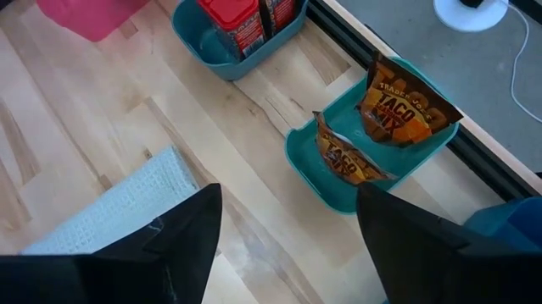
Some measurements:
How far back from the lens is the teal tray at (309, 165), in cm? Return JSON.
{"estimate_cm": 32.4}
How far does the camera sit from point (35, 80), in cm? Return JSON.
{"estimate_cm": 40.1}
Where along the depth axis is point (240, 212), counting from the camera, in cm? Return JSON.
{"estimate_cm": 32.4}
